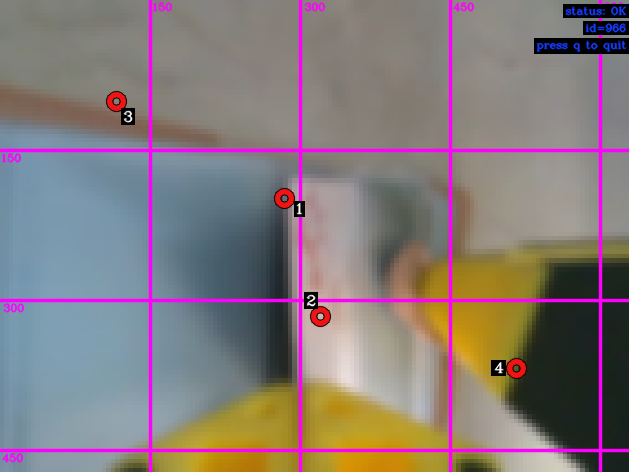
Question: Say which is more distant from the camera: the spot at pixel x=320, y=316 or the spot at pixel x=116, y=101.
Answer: The spot at pixel x=320, y=316

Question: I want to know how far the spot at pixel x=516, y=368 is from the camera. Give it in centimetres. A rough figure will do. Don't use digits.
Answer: Twelve centimetres

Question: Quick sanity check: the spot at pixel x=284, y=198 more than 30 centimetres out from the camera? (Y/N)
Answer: N

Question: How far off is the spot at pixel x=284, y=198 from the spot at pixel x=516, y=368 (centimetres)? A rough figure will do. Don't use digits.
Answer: Seven centimetres

